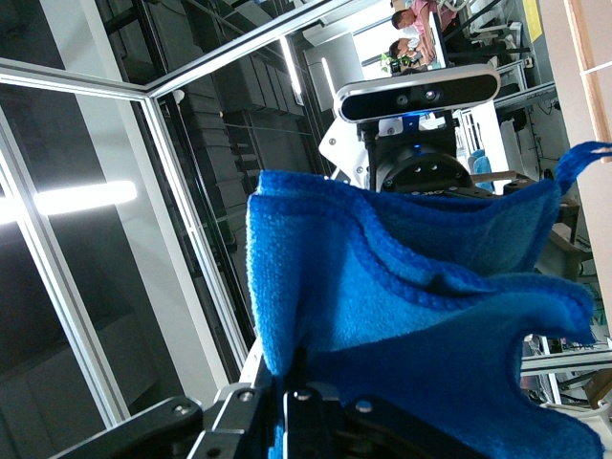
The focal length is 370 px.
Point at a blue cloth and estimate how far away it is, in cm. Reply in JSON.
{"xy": [411, 296], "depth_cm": 13.2}
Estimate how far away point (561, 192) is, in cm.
15.1
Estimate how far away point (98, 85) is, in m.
1.022
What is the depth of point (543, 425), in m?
0.144
